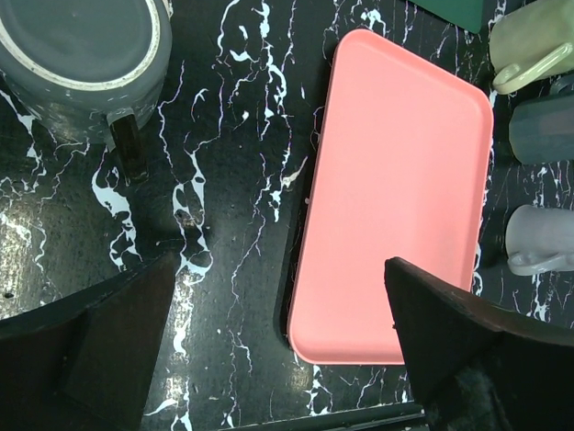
How far back from the lens is pixel (6, 76)? Answer in centimetres. Answer in a sentence. Answer: The camera's distance to pixel (6, 76) comes out to 16 cm.
camera to pixel (492, 65) distance pls
Answer in centimetres. Answer in a sentence. Answer: Pixel (492, 65) has a depth from the camera of 43 cm.
Pixel (261, 255) nearer to the lens than the dark upturned mug at (78, 49)? Yes or no? Answer: no
Quick one: depth of pixel (444, 373)? Answer in centimetres. Answer in a sentence. Answer: The estimated depth of pixel (444, 373) from the camera is 10 cm.
What's the distance from my viewpoint to pixel (261, 13)? Answer in centimetres. Answer in a sentence. Answer: The camera's distance to pixel (261, 13) comes out to 30 cm.
